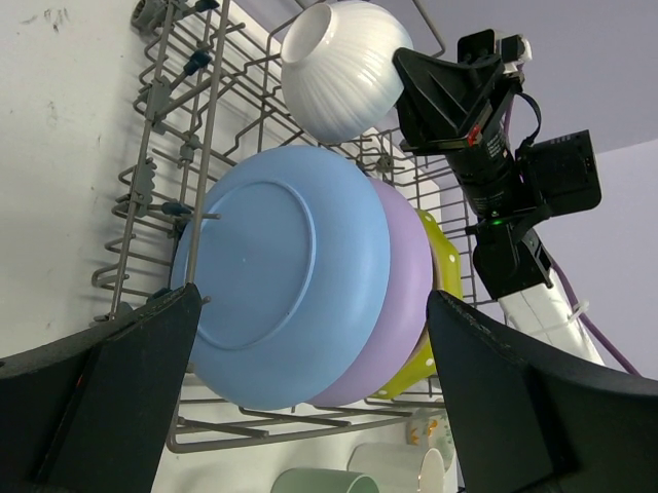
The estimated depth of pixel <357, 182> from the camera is 26.4 centimeters.
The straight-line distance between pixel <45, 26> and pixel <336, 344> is 34.7 centimeters.
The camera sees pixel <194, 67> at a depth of 30.6 centimeters.
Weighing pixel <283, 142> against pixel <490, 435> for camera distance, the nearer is pixel <490, 435>.
